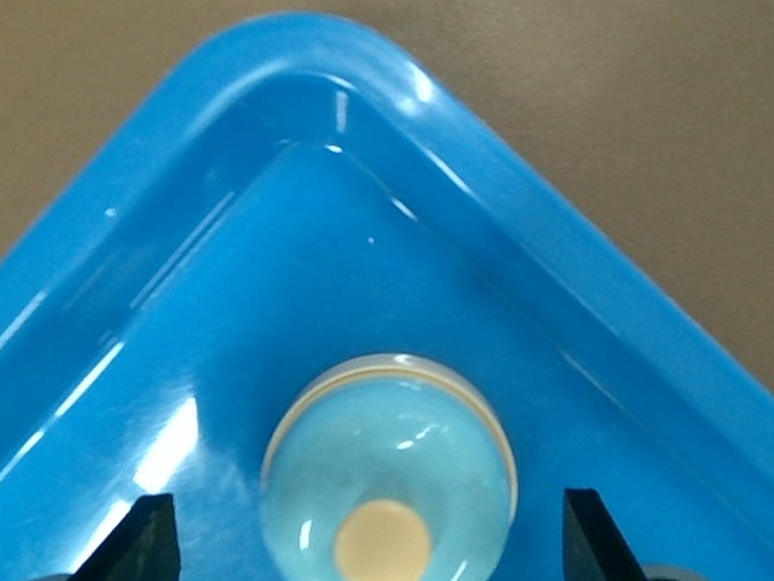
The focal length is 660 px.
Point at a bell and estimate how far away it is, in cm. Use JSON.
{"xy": [388, 507], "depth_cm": 14.2}
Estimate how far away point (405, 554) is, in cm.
14.2
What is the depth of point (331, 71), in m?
0.144
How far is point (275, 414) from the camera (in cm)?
17.6
